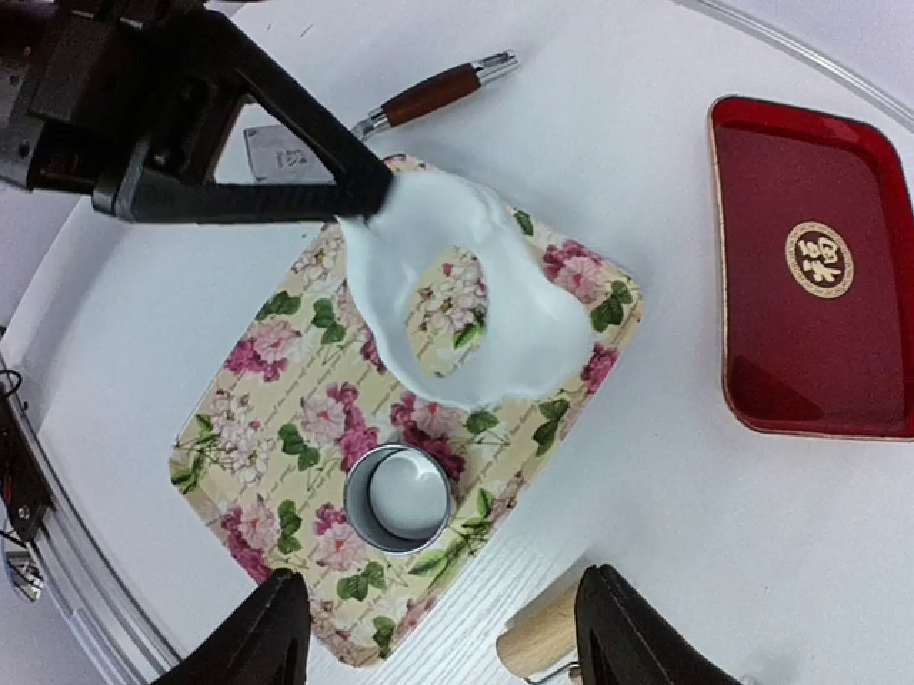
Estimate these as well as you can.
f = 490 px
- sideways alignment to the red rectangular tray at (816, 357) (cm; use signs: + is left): -23
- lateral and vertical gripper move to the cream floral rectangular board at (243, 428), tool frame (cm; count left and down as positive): [14, 11]
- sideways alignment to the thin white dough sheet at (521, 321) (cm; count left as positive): -3
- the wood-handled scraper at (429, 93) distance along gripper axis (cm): 33
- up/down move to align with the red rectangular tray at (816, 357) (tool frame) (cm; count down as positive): 3
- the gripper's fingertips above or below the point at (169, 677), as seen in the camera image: above
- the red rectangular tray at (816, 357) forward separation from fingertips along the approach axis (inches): 6
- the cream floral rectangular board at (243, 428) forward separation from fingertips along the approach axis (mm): 202
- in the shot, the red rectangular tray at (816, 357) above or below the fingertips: above
